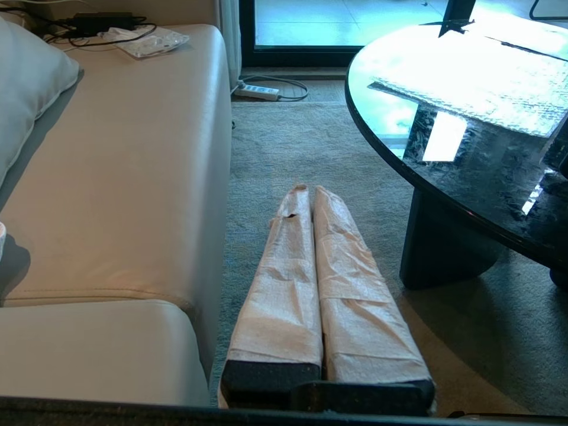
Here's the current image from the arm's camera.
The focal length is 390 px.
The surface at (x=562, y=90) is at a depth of 710 millimetres.
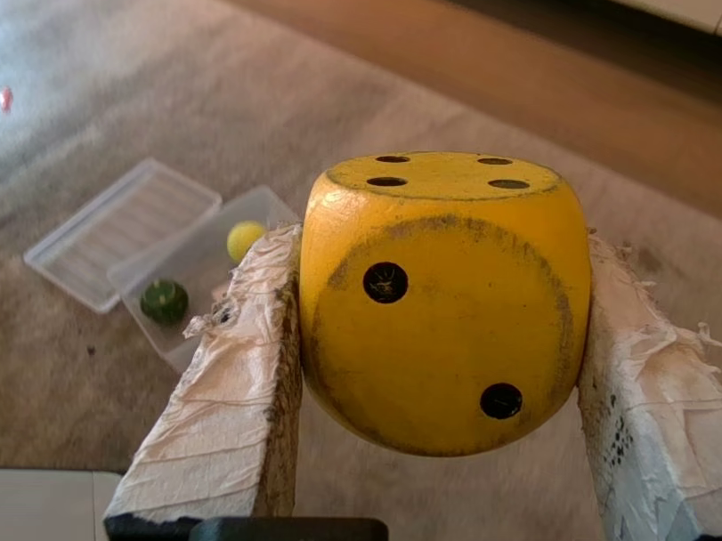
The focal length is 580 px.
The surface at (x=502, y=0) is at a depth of 1354 millimetres.
